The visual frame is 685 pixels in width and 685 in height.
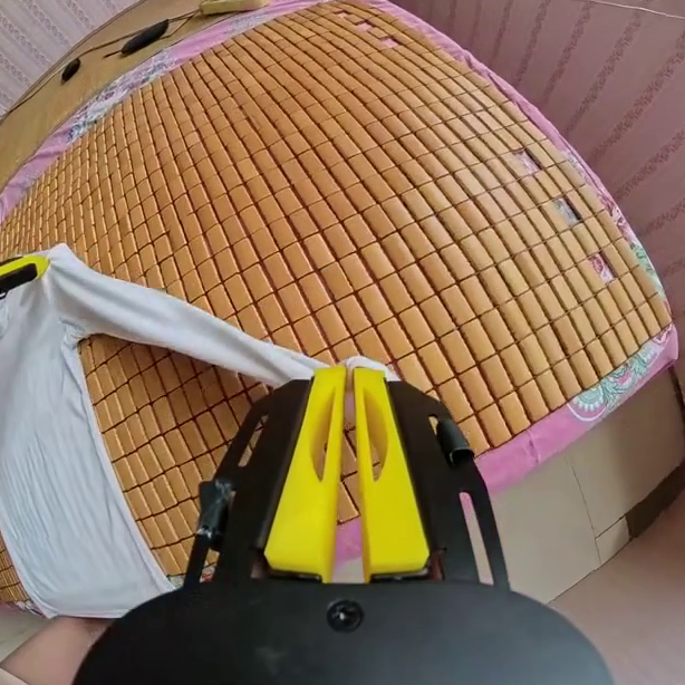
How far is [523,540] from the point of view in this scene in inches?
30.67

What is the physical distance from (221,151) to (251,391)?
33.8cm

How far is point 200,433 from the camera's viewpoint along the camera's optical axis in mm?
314

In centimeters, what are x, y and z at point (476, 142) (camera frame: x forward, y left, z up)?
(34.5, -17.4, 26.6)

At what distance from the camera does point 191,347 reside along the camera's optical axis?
30.2cm

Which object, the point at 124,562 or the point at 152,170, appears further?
the point at 152,170

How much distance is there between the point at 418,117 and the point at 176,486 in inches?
21.90

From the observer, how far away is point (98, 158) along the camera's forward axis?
42.6 centimetres

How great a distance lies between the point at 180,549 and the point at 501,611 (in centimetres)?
39.2

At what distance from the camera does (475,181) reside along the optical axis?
0.333 meters

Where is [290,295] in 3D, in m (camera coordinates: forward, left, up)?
(0.327, 0.055, 0.050)

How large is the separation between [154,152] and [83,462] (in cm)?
47.7

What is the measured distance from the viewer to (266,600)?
0.138 ft

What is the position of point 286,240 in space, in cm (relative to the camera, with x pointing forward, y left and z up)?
(34.1, 6.3, 11.5)

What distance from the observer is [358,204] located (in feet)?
1.122

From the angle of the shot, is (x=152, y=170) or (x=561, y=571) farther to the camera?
(x=561, y=571)

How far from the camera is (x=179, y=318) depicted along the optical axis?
0.996 ft

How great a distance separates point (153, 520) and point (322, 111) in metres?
0.582

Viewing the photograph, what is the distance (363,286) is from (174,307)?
200 mm

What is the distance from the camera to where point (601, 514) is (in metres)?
0.756
